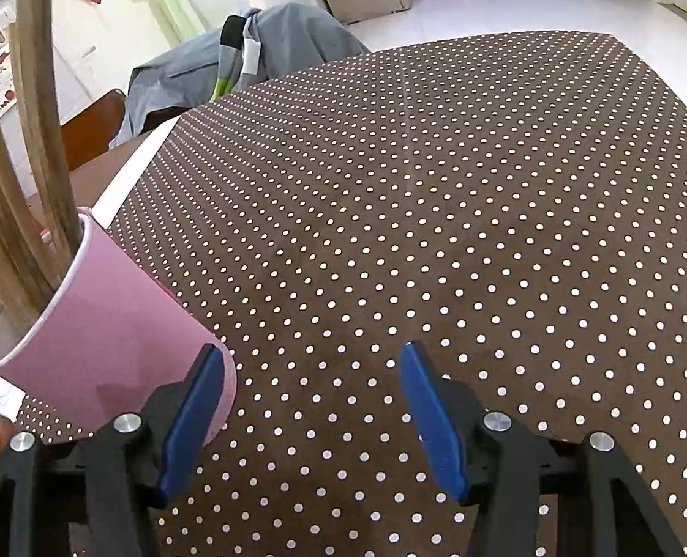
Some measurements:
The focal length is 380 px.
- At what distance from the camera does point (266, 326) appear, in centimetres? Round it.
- 23 centimetres
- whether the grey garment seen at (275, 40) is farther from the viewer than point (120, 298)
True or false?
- true
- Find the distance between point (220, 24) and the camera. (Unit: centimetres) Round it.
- 173 centimetres
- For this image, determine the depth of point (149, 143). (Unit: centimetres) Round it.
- 48 centimetres
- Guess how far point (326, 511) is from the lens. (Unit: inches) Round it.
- 6 inches
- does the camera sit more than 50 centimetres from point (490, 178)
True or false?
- false
